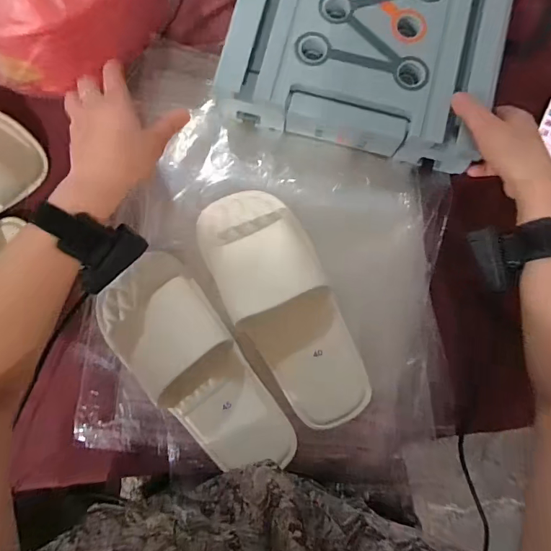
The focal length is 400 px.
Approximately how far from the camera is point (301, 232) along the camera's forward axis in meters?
0.44

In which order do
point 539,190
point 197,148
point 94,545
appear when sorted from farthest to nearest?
point 197,148 → point 539,190 → point 94,545

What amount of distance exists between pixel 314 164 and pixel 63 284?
0.30m

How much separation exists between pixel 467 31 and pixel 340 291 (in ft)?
1.05

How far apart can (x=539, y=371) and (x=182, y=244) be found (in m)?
0.38

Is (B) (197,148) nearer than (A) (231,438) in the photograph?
No

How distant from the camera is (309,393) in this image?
430 millimetres

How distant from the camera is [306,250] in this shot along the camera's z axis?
1.410ft

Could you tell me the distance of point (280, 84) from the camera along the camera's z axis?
1.421ft

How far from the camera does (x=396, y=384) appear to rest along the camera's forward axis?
1.430ft

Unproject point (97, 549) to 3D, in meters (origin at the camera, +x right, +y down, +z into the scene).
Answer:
(-0.141, 0.217, 0.319)

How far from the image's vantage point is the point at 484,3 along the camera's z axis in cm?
45.2

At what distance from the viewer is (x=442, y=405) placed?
42.6 centimetres

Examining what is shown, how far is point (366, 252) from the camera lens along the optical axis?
0.46 metres

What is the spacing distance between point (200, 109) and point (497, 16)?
35.2cm

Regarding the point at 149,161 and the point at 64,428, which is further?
the point at 64,428

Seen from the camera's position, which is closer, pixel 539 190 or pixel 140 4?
pixel 539 190

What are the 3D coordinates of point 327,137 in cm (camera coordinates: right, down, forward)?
(6.0, -16.2, 47.2)

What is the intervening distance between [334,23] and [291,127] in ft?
0.38

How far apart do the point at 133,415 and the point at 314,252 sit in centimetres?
26.6

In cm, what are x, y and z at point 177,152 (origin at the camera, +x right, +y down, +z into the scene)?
(-11.3, -14.2, 46.7)

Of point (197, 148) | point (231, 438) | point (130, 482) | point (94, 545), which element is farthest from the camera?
point (130, 482)

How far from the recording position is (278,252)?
0.41 m
